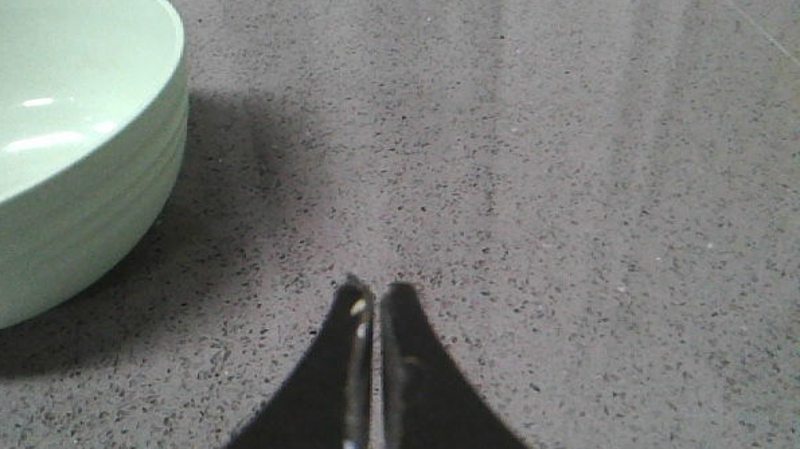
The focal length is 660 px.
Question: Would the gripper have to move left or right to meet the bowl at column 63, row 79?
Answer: Hmm, left.

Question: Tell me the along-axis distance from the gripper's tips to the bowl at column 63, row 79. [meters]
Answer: That'd be 0.248 m.

